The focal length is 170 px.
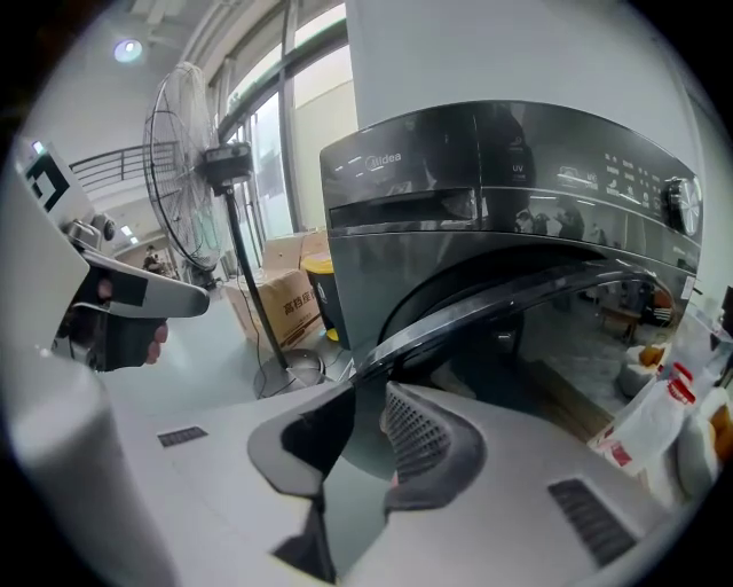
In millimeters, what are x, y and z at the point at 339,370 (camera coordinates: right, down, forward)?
(-172, 461, 968)

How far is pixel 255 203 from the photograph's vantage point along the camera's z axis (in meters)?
1.925

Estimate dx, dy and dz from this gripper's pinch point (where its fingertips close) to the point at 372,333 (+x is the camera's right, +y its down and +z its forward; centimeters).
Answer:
(1.4, 1.6, 18.8)

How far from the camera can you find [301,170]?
145.6 cm

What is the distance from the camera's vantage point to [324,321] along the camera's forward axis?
1.250m

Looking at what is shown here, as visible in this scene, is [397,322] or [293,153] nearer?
[397,322]

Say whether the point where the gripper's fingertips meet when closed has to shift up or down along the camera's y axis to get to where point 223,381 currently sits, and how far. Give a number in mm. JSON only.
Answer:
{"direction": "down", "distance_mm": 552}

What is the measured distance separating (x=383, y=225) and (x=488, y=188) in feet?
0.395

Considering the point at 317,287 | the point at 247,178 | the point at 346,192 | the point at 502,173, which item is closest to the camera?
the point at 502,173

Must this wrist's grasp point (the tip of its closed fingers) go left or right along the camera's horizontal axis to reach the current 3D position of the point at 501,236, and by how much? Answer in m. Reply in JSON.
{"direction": "right", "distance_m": 0.135}

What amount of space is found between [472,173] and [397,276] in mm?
142

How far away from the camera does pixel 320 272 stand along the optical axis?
2.894 feet

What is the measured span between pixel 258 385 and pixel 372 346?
94.6 centimetres

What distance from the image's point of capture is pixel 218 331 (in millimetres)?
1462

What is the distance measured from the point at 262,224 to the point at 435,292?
2.574m

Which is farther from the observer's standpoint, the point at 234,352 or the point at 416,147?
the point at 234,352

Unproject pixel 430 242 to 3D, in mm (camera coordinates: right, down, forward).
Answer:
(67, -55, 180)

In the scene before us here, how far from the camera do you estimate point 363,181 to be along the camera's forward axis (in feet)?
0.631

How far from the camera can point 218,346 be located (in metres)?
1.240

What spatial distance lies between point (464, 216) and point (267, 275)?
1272 millimetres

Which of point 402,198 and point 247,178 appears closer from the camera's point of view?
point 402,198

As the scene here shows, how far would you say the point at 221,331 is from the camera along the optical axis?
1.460 m

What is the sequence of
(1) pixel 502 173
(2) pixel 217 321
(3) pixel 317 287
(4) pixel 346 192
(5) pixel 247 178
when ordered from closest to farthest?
(1) pixel 502 173 < (4) pixel 346 192 < (5) pixel 247 178 < (3) pixel 317 287 < (2) pixel 217 321

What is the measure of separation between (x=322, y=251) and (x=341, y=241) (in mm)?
1174

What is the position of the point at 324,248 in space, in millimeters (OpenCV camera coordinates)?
(-355, -363, 1355)

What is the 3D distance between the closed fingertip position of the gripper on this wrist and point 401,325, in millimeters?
156

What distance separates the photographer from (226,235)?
8.084ft
